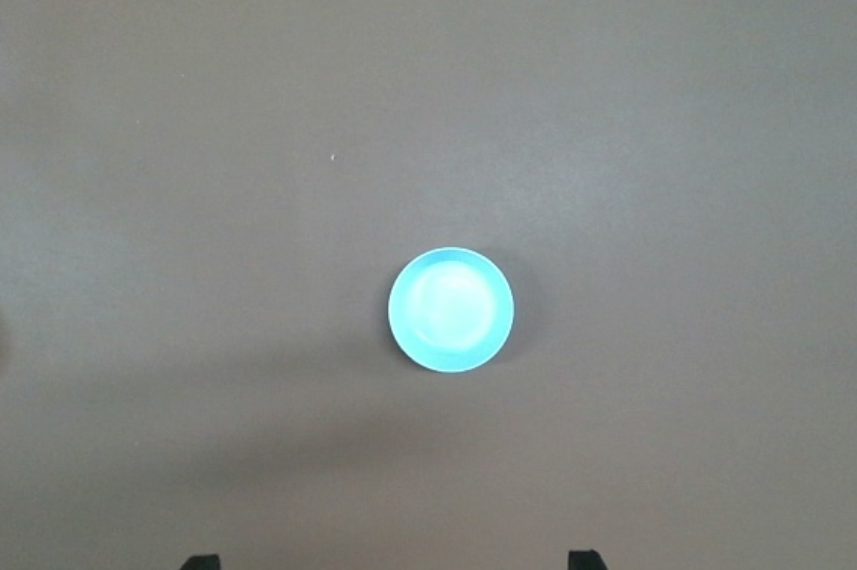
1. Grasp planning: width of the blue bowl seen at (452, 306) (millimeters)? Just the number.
125
